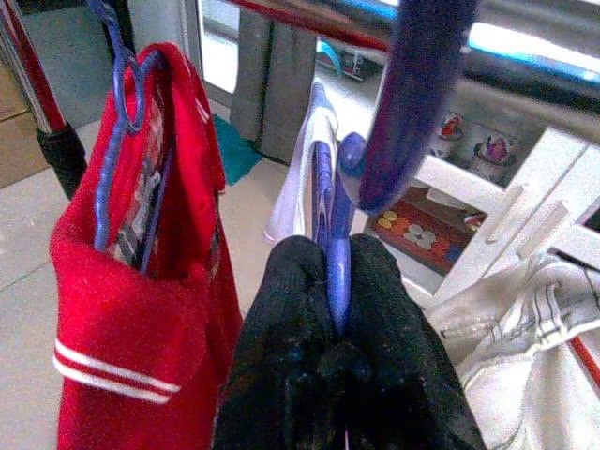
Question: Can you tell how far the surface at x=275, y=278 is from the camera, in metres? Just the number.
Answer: 0.073

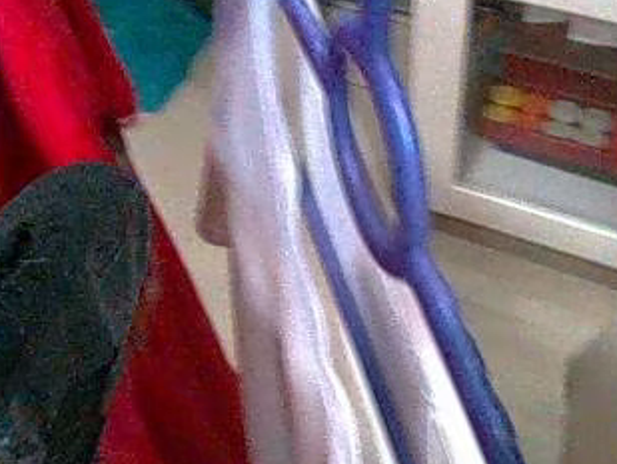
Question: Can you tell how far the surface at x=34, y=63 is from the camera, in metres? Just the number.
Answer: 0.279

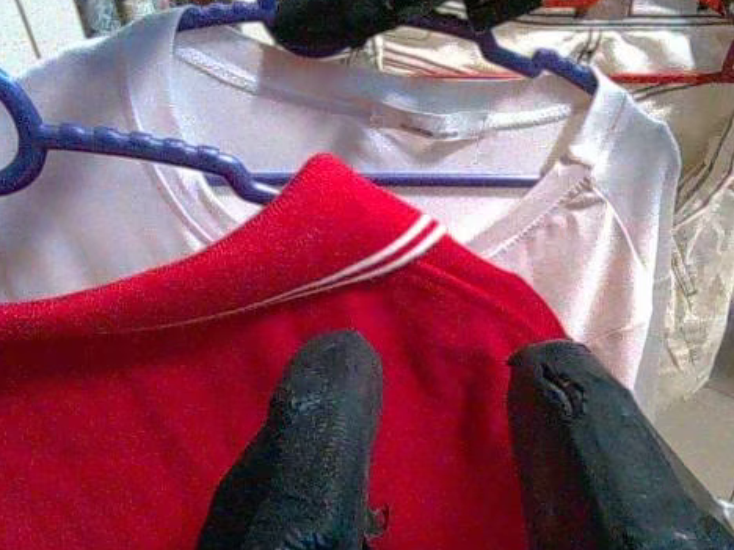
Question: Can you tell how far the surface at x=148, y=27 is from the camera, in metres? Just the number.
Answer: 0.262

